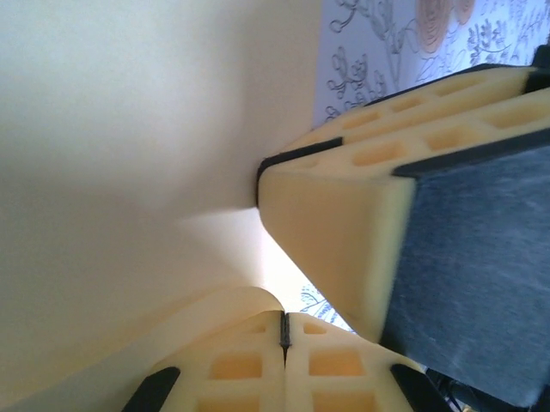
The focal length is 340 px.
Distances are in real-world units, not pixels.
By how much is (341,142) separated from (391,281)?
3.7 cm

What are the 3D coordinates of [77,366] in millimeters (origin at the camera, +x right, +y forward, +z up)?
(-38, 63, -30)

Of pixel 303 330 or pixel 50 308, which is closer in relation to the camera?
pixel 50 308

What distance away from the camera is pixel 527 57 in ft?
1.025

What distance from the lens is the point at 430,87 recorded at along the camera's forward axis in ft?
0.293

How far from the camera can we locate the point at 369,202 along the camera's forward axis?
54 mm

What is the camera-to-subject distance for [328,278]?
6.8 centimetres

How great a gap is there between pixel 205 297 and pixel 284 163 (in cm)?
3.8

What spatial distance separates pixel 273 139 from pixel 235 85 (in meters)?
0.018

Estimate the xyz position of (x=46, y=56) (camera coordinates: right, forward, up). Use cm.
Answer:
(-3.4, 4.8, 2.2)

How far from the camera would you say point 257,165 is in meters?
0.085

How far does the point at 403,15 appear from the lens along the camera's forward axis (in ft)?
0.399

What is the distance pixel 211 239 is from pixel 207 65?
39 millimetres

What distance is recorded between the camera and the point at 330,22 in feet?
0.304

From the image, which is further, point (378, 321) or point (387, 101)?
point (387, 101)

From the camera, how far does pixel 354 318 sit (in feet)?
0.212

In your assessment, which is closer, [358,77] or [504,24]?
[358,77]

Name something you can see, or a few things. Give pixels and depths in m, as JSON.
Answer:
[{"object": "sheet", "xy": [130, 129], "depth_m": 0.059}]
